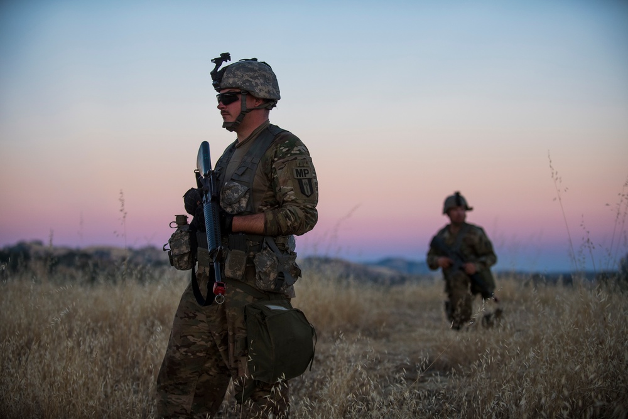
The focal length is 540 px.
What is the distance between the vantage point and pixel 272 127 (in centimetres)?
342

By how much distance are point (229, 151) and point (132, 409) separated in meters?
2.02

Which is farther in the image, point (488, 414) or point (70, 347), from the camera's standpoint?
point (70, 347)

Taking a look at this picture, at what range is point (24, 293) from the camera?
6.18 m

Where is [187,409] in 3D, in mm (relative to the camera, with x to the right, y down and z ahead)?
(-767, 1217, 3275)

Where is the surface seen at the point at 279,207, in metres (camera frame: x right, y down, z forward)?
(-0.22, -0.01, 3.38)

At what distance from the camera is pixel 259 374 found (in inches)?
118

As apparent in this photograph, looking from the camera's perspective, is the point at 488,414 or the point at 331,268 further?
the point at 331,268

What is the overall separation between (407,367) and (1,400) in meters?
3.62

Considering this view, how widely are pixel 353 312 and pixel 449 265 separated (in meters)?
1.56

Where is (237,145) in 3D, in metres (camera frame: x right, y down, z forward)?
(-0.50, -0.42, 3.53)

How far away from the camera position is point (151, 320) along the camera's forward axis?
626cm

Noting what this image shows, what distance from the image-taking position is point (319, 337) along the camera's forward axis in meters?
6.80

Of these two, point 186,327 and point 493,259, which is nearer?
point 186,327

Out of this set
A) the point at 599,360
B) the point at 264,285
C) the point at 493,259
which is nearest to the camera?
the point at 264,285

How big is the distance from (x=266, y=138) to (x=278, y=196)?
381 mm

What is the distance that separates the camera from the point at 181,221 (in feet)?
11.5

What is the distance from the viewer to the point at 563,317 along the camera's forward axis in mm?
4641

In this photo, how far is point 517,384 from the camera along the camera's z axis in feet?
12.0

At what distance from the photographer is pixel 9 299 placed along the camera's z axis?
18.4 ft

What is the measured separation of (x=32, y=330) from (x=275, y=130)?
340 centimetres

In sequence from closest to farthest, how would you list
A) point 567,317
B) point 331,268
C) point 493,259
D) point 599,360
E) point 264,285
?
point 264,285
point 599,360
point 567,317
point 493,259
point 331,268

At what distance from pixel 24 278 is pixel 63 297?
49.9 inches
